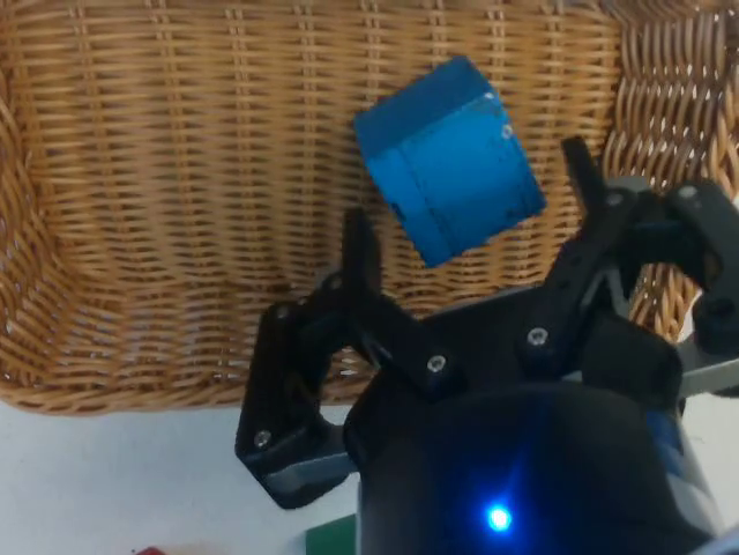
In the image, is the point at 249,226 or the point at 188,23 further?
the point at 249,226

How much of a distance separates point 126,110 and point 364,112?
93 millimetres

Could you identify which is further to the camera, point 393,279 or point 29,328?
point 393,279

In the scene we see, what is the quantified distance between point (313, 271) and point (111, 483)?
0.19 m

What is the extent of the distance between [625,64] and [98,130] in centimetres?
21.1

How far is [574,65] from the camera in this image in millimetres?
284

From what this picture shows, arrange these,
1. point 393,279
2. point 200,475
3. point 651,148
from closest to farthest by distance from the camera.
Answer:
point 651,148
point 393,279
point 200,475

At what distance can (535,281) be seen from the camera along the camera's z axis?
0.34m

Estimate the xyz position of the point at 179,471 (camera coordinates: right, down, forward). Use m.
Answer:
(-0.112, 0.105, 0.410)

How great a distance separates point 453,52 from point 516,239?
0.09 metres

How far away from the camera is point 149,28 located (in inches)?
10.30

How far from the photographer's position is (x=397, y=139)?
0.24 metres

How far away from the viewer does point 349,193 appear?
30.3 cm

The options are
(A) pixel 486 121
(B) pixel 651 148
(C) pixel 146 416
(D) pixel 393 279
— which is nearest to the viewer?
(A) pixel 486 121

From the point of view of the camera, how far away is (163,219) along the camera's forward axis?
0.30 m

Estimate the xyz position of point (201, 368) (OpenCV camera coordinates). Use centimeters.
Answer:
(-7.4, 3.4, 30.4)

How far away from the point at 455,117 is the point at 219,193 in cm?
11.4

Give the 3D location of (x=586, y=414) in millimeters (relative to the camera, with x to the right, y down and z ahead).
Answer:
(35, 20, 114)

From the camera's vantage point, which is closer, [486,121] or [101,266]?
[486,121]

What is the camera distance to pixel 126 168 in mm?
288

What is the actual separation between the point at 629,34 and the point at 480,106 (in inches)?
3.47

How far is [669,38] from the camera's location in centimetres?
26.2

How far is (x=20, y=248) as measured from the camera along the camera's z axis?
287 mm
